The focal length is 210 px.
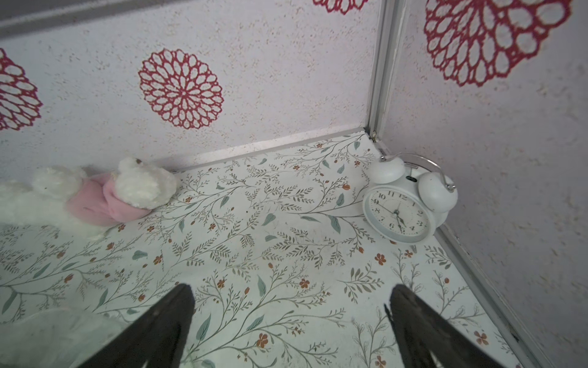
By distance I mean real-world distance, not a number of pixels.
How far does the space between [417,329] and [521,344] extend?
36.1cm

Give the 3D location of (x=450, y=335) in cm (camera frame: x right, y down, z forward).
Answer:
(5.1, 4.6, 6.6)

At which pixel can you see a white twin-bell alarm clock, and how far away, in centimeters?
[401, 207], 31.0 centimeters

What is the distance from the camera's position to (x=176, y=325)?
84mm

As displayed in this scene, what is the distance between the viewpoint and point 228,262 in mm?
368

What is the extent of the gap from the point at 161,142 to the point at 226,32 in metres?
0.308

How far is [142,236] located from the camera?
43.2cm

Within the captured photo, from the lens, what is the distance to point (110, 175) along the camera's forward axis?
0.403 metres

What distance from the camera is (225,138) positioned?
57.0cm

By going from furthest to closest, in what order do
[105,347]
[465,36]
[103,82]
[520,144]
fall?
1. [103,82]
2. [465,36]
3. [520,144]
4. [105,347]

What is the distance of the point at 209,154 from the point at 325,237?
39.6 centimetres

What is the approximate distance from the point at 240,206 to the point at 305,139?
271mm

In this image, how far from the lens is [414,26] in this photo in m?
0.386

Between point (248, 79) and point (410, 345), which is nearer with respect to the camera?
point (410, 345)

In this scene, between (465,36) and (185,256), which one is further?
(185,256)

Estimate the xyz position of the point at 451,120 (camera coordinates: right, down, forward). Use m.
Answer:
(0.269, -0.093, 0.344)

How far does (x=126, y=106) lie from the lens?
47.3 centimetres

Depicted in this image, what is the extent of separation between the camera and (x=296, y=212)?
418 mm
